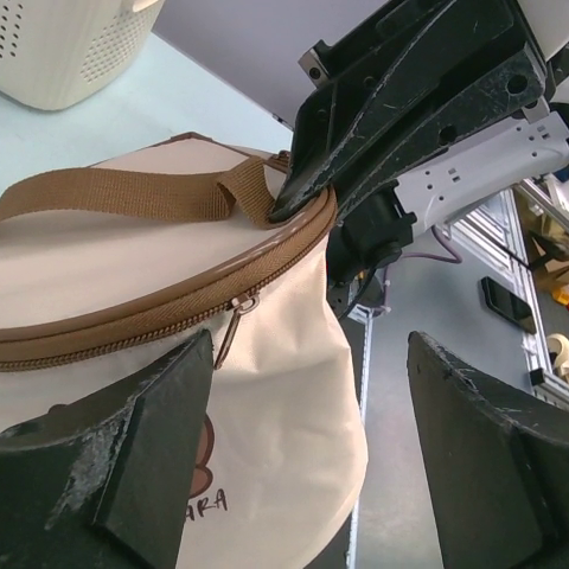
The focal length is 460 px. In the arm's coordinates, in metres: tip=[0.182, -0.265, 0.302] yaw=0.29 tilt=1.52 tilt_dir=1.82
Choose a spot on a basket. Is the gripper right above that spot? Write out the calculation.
Basket: pixel (46, 52)
Spot straight below the gripper: (250, 384)
Gap right in the image ≈ -0.150 m
Gap up in the image ≈ 0.348 m
Image right, in the arm's axes = (cos(yaw), sin(yaw)) = (cos(0.29), sin(0.29)) = (0.958, 0.286)
Image up, in the arm's axes = (-sin(yaw), cos(yaw)) = (-0.286, 0.958)
Move = gap right * image right + gap up * image up = -0.150 * (0.958, 0.286) + 0.348 * (-0.286, 0.958) = (-0.243, 0.290) m
Goal = tip + move = (0.182, -0.265) + (-0.243, 0.290) = (-0.061, 0.025) m
Length of the move = sqrt((-0.243)^2 + 0.290^2) = 0.378 m
Lined up (within 0.02 m)? 0.378 >= 0.02, so no
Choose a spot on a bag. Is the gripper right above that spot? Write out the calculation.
Bag: pixel (89, 272)
Spot straight below the gripper: (250, 384)
Gap right in the image ≈ -0.065 m
Gap up in the image ≈ 0.031 m
Image right, in the arm's axes = (cos(yaw), sin(yaw)) = (cos(0.29), sin(0.29)) = (0.958, 0.286)
Image up, in the arm's axes = (-sin(yaw), cos(yaw)) = (-0.286, 0.958)
Move = gap right * image right + gap up * image up = -0.065 * (0.958, 0.286) + 0.031 * (-0.286, 0.958) = (-0.071, 0.011) m
Goal = tip + move = (0.182, -0.265) + (-0.071, 0.011) = (0.111, -0.254) m
Length of the move = sqrt((-0.071)^2 + 0.011^2) = 0.072 m
Lined up (within 0.02 m)? 0.072 >= 0.02, so no
